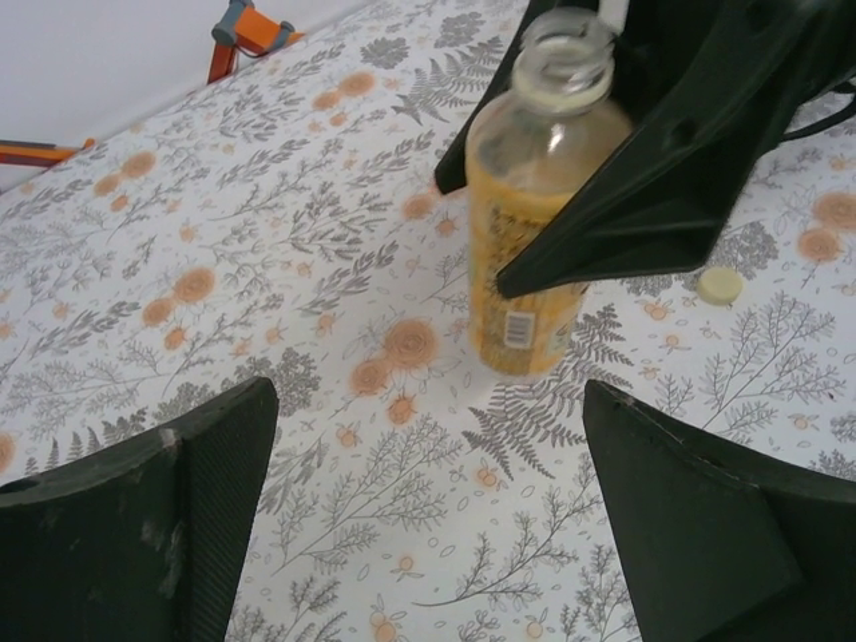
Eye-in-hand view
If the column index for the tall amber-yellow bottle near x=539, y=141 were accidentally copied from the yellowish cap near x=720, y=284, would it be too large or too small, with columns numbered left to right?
Too large
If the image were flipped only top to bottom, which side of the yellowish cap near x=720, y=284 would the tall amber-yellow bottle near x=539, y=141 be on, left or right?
Left
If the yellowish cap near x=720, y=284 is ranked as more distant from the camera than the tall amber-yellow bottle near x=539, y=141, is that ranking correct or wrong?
Correct
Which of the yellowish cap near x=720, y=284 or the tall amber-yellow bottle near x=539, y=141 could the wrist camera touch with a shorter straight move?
The tall amber-yellow bottle
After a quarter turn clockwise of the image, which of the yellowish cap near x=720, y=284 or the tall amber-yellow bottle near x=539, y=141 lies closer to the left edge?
The yellowish cap
